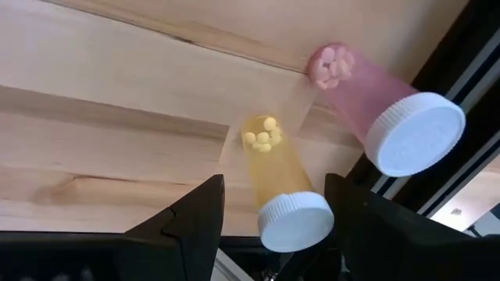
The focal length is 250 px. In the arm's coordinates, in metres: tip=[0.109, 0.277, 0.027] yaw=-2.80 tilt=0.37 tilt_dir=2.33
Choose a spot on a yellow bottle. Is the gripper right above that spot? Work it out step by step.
Yellow bottle: pixel (277, 176)
Spot straight below the gripper: (279, 183)
Error right in the picture: about -0.004 m
Error up in the picture: about 0.014 m
Picture right, in the arm's axes = (cos(yaw), sin(yaw)) = (cos(-2.80), sin(-2.80)) = (-0.942, -0.335)
Picture up, in the arm's axes = (-sin(yaw), cos(yaw)) = (0.335, -0.942)
Move = error right * picture right + error up * picture up = -0.004 * (-0.942, -0.335) + 0.014 * (0.335, -0.942) = (0.008, -0.012) m
Goal = tip + move = (0.109, 0.277) + (0.008, -0.012) = (0.117, 0.265) m
Distance to move = sqrt(0.008^2 + (-0.012)^2) = 0.014 m
Lined up (within 0.02 m)? 0.014 < 0.02, so yes
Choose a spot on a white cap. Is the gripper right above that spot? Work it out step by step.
White cap: pixel (296, 221)
Spot straight below the gripper: (279, 183)
Error right in the picture: about -0.002 m
Error up in the picture: about 0.012 m (measured in the arm's xy plane; from this camera angle, the point appears below the landing spot)
Picture right, in the arm's axes = (cos(yaw), sin(yaw)) = (cos(-2.80), sin(-2.80)) = (-0.942, -0.335)
Picture up, in the arm's axes = (-sin(yaw), cos(yaw)) = (0.335, -0.942)
Move = error right * picture right + error up * picture up = -0.002 * (-0.942, -0.335) + 0.012 * (0.335, -0.942) = (0.006, -0.011) m
Goal = tip + move = (0.109, 0.277) + (0.006, -0.011) = (0.115, 0.266) m
Distance to move = sqrt(0.006^2 + (-0.011)^2) = 0.013 m
Lined up (within 0.02 m)? 0.013 < 0.02, so yes
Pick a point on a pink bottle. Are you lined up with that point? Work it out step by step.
Pink bottle: pixel (375, 102)
Spot straight below the gripper: (279, 183)
Error right in the picture: about 0.026 m
Error up in the picture: about 0.043 m
Picture right, in the arm's axes = (cos(yaw), sin(yaw)) = (cos(-2.80), sin(-2.80)) = (-0.942, -0.335)
Picture up, in the arm's axes = (-sin(yaw), cos(yaw)) = (0.335, -0.942)
Move = error right * picture right + error up * picture up = 0.026 * (-0.942, -0.335) + 0.043 * (0.335, -0.942) = (-0.010, -0.049) m
Goal = tip + move = (0.109, 0.277) + (-0.010, -0.049) = (0.099, 0.228) m
Distance to move = sqrt((-0.010)^2 + (-0.049)^2) = 0.050 m
Lined up (within 0.02 m)? 0.050 >= 0.02, so no
